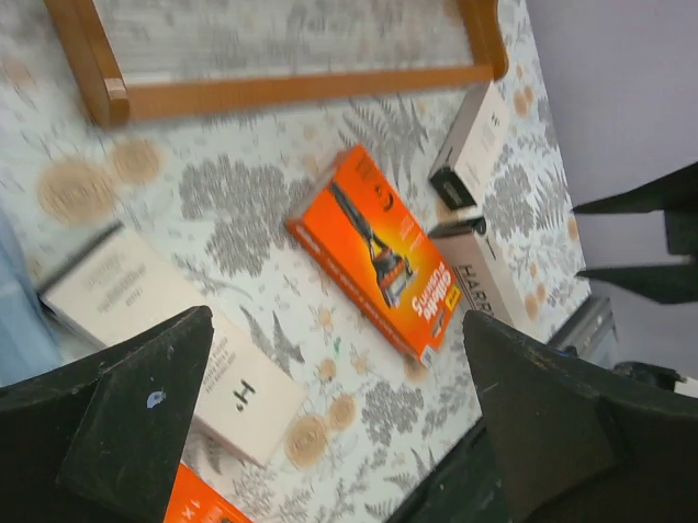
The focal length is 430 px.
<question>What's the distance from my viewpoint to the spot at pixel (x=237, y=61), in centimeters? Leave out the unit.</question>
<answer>32.7</answer>
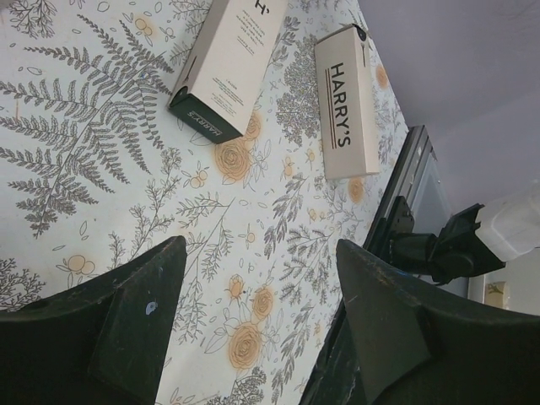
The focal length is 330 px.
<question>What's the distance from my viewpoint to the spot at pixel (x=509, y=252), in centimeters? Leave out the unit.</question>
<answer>38.4</answer>
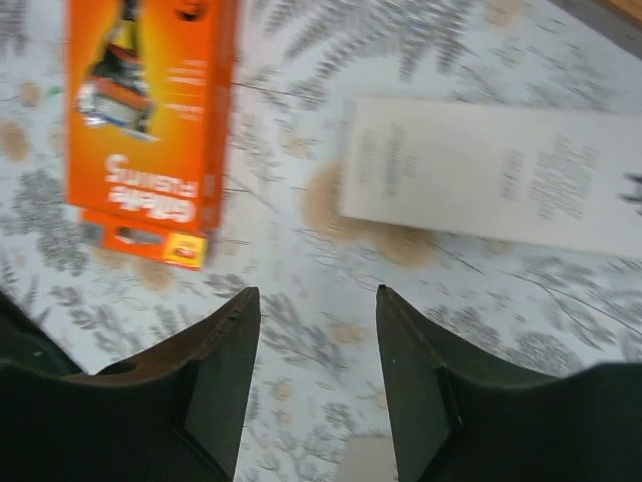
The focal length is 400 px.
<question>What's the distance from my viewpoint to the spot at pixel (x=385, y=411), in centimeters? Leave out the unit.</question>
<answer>23.9</answer>
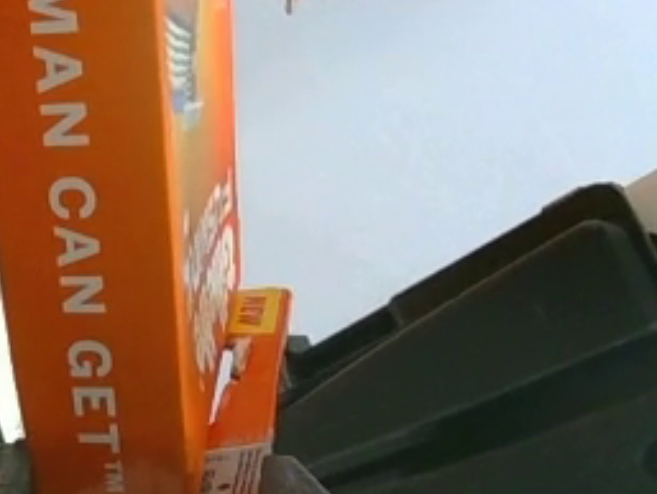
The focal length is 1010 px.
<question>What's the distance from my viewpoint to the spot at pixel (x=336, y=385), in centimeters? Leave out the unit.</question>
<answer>18.3</answer>
